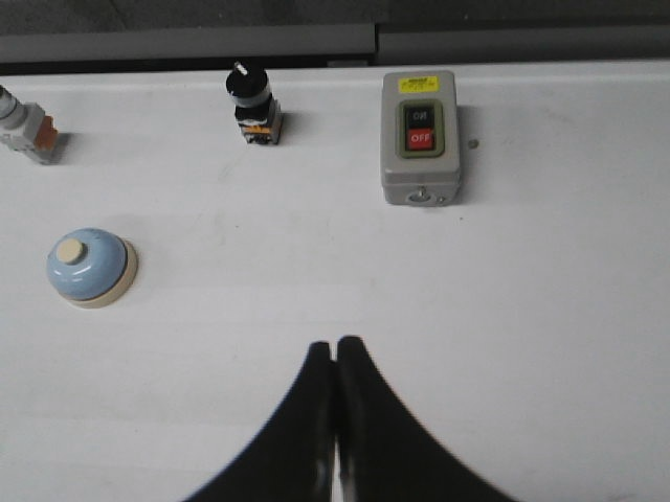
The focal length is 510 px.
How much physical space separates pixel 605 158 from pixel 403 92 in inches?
6.73

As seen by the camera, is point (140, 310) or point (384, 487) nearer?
point (384, 487)

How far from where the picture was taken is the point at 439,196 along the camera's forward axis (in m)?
0.40

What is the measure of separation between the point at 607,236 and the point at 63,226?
0.44m

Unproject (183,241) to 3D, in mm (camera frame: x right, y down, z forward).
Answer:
(-122, 2, 427)

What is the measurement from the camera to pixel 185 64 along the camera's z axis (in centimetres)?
51.6

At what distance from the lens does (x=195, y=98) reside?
0.49 meters

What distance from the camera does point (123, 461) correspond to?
354mm

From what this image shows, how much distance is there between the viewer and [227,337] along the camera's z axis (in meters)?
0.39

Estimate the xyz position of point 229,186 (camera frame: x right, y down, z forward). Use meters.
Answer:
(-0.088, -0.045, 0.445)

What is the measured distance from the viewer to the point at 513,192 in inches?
16.24

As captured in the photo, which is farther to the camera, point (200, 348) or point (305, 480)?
point (200, 348)

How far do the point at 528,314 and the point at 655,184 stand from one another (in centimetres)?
15.0

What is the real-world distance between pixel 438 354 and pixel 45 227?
34.3cm

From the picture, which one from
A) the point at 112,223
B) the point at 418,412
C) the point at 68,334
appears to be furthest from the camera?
the point at 112,223

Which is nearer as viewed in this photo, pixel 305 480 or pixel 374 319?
pixel 305 480

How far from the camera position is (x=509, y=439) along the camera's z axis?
33.3 centimetres

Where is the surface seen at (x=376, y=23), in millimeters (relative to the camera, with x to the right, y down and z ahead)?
(40, -192, 462)

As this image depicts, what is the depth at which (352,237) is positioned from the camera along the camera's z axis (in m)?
0.41

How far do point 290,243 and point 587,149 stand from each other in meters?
0.25

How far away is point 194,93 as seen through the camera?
49.7cm

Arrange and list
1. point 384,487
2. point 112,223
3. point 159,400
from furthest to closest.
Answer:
point 112,223, point 159,400, point 384,487

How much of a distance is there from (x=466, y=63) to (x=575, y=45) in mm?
92
